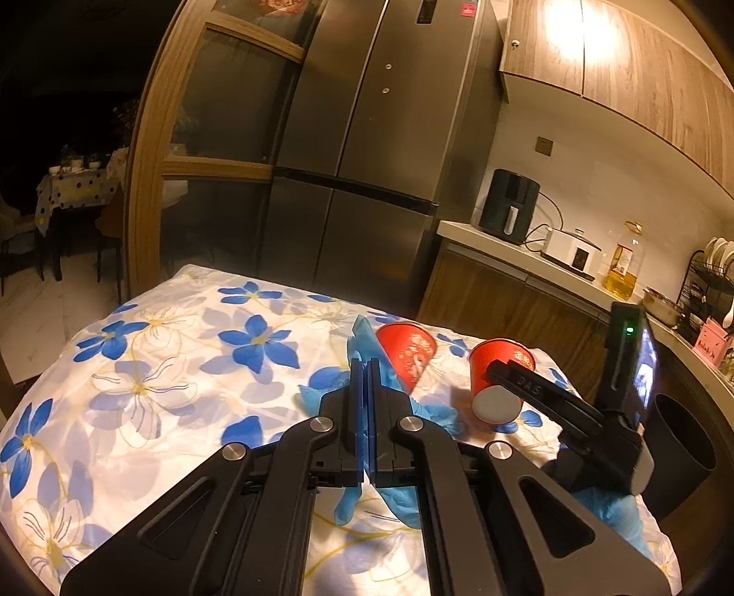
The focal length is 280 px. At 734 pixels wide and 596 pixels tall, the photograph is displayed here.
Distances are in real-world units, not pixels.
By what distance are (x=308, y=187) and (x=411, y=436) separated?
1043mm

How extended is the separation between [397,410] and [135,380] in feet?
0.78

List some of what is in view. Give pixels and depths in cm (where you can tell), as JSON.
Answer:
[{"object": "dark bin", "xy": [684, 440]}, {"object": "tabletop", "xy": [161, 367], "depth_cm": 21.4}, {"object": "fridge", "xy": [367, 138], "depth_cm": 81.8}, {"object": "blue glove", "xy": [367, 339], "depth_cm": 13.1}]

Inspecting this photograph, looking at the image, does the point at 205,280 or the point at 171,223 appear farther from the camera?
the point at 171,223

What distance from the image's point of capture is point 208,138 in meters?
0.84

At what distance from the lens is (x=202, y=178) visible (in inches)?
33.69

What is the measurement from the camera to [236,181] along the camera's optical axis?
1.04 metres

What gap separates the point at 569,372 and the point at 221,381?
1008 millimetres

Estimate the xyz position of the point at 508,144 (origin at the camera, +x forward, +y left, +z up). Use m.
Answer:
(1.137, -0.725, 0.782)

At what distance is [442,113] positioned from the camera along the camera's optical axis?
0.68 metres

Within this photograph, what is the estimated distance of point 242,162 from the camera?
97.7cm

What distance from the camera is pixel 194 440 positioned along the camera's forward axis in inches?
6.51

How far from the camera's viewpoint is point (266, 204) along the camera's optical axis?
1147 millimetres

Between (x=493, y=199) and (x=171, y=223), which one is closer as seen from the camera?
(x=171, y=223)

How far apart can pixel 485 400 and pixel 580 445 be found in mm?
120

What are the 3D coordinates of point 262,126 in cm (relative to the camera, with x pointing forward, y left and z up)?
(102.9, 45.3, 76.8)

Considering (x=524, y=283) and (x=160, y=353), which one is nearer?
(x=160, y=353)

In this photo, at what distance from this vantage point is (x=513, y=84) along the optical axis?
844mm
